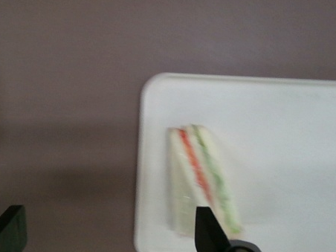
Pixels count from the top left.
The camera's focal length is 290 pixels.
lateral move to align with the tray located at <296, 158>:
Right 9.1 inches.
